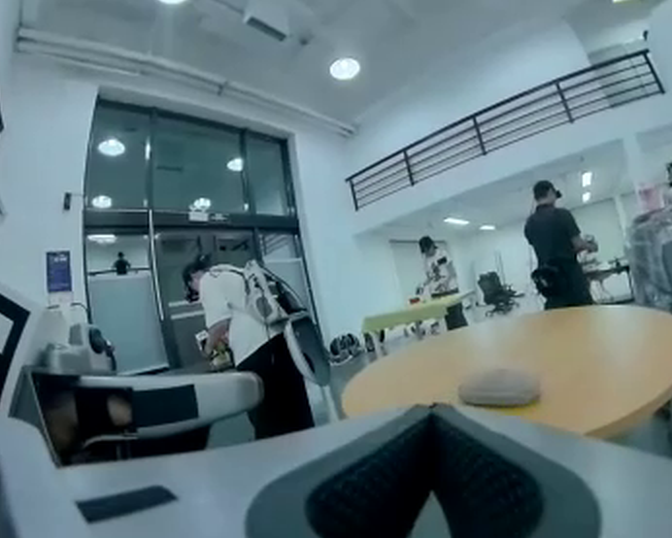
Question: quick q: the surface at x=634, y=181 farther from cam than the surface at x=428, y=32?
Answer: no

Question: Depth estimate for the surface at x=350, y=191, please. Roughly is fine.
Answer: approx. 6.8 metres

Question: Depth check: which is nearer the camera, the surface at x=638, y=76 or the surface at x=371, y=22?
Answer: the surface at x=638, y=76

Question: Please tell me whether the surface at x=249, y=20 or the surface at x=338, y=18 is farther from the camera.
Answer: the surface at x=338, y=18

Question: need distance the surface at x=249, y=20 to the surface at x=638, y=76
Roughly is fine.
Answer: approx. 5.5 metres

